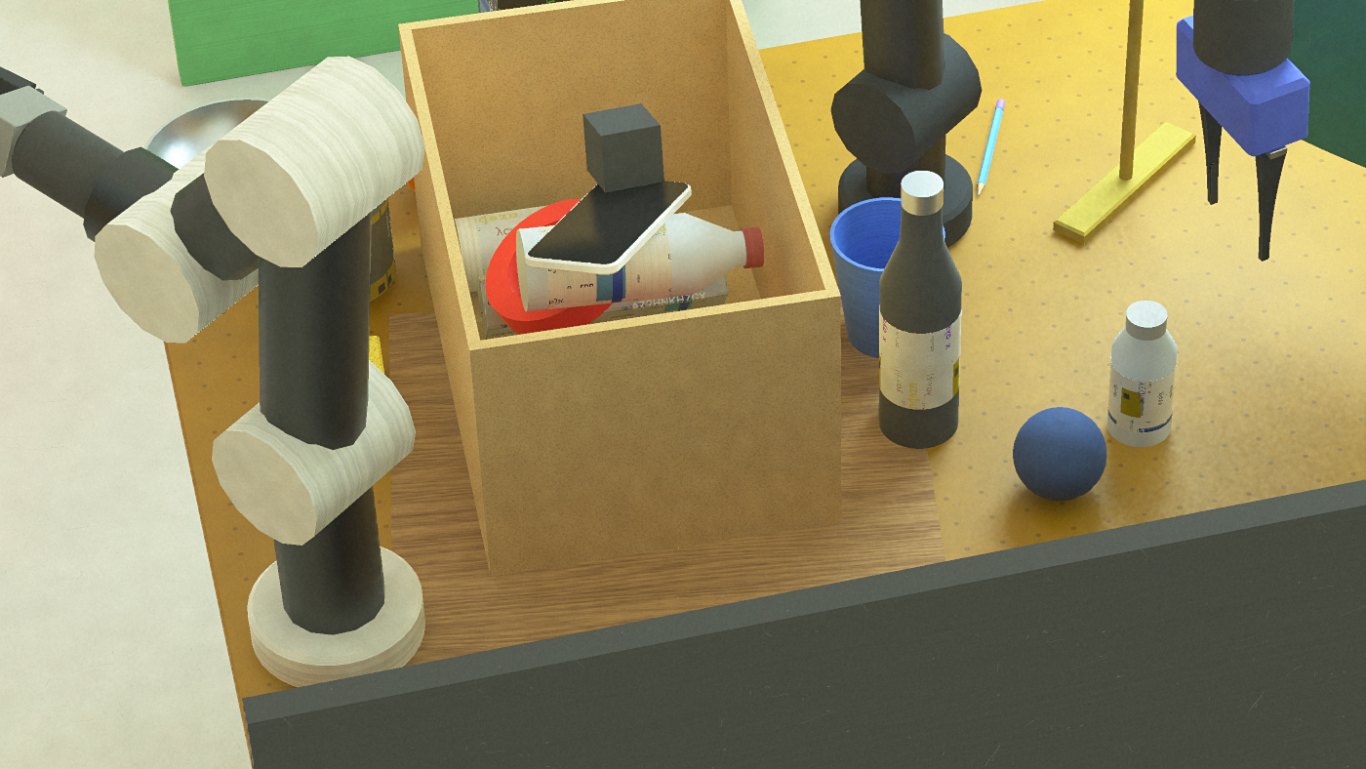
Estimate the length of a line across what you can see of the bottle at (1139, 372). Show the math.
True span ≈ 4.7 cm
Opposite edges: (1111, 371), (1175, 375)
Apparent span = sqrt((1175 - 1111)^2 + (375 - 371)^2) = 64 px
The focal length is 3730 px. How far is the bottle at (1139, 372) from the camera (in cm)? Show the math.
Distance = focal length * true span / apparent span = 3730 * 4.7 / 64 = 273.9 cm
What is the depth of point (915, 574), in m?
2.134
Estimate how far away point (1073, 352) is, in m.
2.864
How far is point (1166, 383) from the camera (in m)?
2.749
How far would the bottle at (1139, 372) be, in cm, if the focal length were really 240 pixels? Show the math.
Distance = focal length * true span / apparent span = 240 * 4.7 / 64 = 17.6 cm
